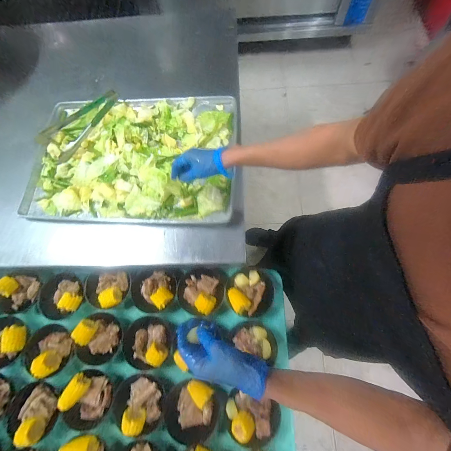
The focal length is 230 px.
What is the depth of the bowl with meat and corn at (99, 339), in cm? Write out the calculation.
Edge pixels: (97, 313), (97, 365)
Physical span ≈ 15.1 cm
Span in pixels = 365 − 313 = 52 px
Distance from the camera = focal length × physical span / span in pixels = 230 × 15.1 / 52 = 66.8 cm
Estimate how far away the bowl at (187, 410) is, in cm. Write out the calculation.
Edge pixels: (188, 380), (188, 447)
Physical span ≈ 17.6 cm
Span in pixels = 447 − 380 = 67 px
Distance from the camera = focal length × physical span / span in pixels = 230 × 17.6 / 67 = 60.4 cm
